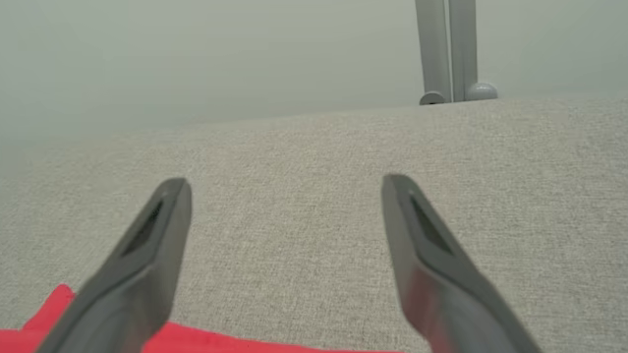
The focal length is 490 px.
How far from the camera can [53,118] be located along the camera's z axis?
3.036ft

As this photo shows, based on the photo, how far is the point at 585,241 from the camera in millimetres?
256

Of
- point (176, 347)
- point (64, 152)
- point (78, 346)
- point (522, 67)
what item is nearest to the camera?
point (78, 346)

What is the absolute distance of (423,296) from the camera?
8.5 cm

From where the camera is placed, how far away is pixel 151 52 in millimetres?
780

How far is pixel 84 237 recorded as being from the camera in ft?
1.139

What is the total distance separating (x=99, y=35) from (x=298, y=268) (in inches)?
26.95

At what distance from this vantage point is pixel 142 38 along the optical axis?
0.769 meters

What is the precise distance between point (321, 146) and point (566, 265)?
0.197 meters

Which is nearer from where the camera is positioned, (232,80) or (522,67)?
(522,67)

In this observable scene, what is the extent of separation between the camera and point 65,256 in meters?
0.331

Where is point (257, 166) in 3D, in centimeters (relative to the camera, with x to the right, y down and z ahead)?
(-4.4, -0.8, 38.1)

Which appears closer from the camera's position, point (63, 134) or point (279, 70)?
point (279, 70)

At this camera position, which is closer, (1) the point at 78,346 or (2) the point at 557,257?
(1) the point at 78,346

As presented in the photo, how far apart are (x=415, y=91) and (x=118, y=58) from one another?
49.8 cm

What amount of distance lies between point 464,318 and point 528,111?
347 millimetres

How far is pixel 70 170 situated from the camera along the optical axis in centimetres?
45.1

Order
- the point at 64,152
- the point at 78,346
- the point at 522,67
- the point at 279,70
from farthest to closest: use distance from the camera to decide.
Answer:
the point at 279,70, the point at 522,67, the point at 64,152, the point at 78,346

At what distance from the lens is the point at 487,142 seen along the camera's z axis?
1.148ft

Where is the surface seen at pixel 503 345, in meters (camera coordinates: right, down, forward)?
(0.026, 0.023, 0.070)

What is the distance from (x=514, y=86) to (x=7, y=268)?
2.093 ft

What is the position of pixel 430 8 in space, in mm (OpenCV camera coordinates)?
(155, -223, 648)

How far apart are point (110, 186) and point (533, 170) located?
0.321 metres
